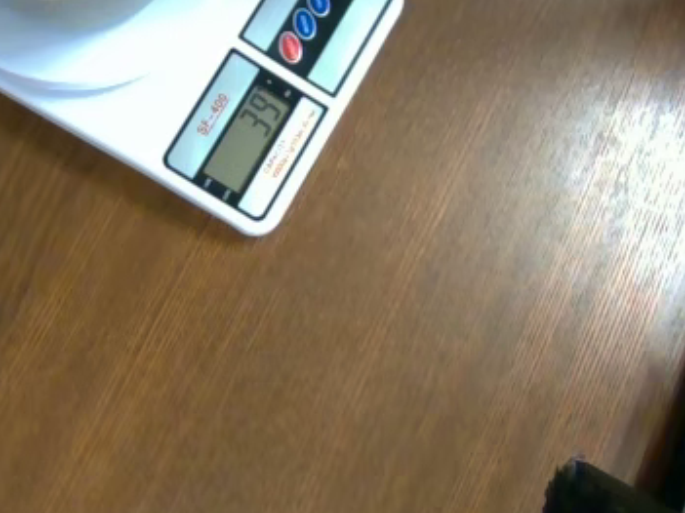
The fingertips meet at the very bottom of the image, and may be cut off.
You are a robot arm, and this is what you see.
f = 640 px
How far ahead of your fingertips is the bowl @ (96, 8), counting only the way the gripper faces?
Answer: about 20.7cm
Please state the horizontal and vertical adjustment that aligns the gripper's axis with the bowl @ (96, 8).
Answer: left 6.7cm, up 5.3cm
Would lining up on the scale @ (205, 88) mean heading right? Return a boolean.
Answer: false
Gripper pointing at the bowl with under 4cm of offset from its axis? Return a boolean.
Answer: false
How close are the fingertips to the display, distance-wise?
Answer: about 23.1cm
